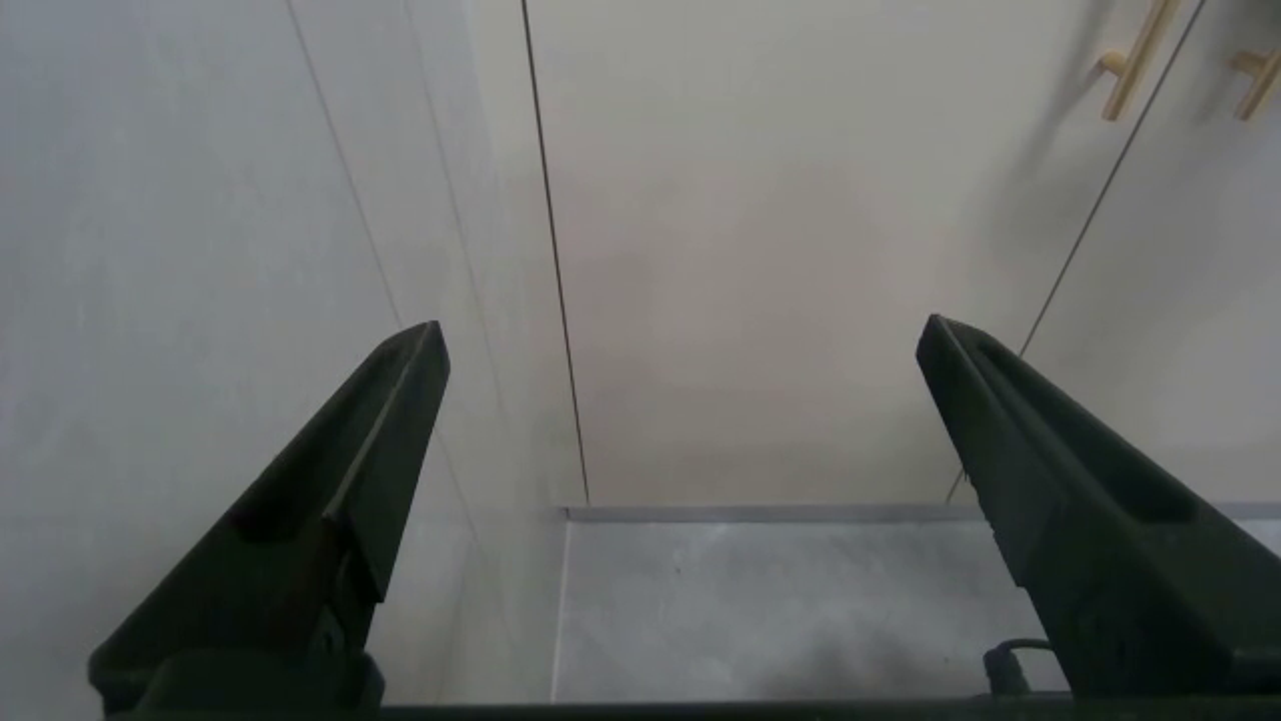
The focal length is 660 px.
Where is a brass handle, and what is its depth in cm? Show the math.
Location: (1261, 67)
Opposite edges: (1255, 55), (1255, 113)
Size in the image = 113 - 55 = 58 px
True size: about 3.4 cm
Distance = focal length * true size / size in the image = 660 * 3.4 / 58 = 38.7 cm
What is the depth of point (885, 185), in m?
0.44
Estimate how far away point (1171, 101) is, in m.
0.41
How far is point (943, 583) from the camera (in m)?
0.76
